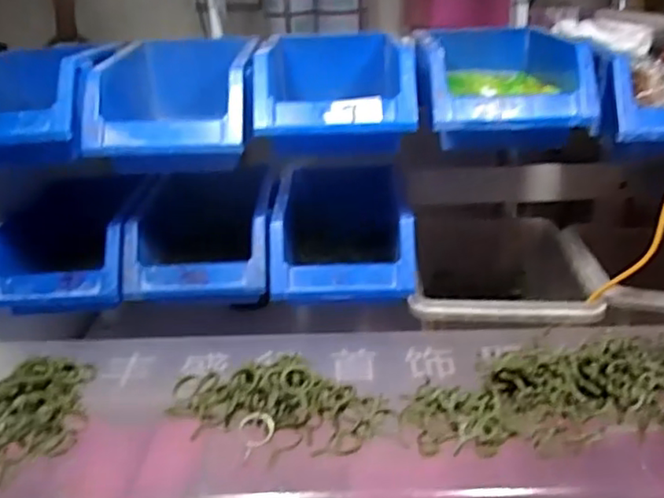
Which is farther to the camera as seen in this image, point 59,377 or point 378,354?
point 378,354

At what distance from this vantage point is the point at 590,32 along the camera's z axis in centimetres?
53.1

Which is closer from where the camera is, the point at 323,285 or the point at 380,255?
the point at 323,285

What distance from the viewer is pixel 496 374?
42.3 cm

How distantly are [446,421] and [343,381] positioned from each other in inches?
3.44

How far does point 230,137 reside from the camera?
47.1 cm

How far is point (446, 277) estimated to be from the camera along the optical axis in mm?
690

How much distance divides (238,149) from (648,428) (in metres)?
0.339

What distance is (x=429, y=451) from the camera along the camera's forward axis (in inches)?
15.49

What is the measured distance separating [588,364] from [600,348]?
0.018 meters

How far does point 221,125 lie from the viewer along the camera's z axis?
471 millimetres

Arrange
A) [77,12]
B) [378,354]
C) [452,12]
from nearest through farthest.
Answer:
1. [378,354]
2. [452,12]
3. [77,12]

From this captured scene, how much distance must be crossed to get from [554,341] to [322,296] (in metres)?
0.187

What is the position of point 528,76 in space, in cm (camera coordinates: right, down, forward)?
(18.4, -16.1, 57.9)

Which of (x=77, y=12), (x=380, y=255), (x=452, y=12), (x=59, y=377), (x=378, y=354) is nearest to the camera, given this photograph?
(x=59, y=377)

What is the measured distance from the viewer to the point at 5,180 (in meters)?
0.575

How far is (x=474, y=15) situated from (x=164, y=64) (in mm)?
367

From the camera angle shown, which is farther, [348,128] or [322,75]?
[322,75]

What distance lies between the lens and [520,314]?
0.505 m

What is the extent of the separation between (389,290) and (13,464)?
0.293m

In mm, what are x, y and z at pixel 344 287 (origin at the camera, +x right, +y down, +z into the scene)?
(10, 32, 514)

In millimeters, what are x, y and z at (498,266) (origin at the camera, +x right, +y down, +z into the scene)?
(187, 19, 696)

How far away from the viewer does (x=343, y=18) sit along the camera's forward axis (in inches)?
29.43
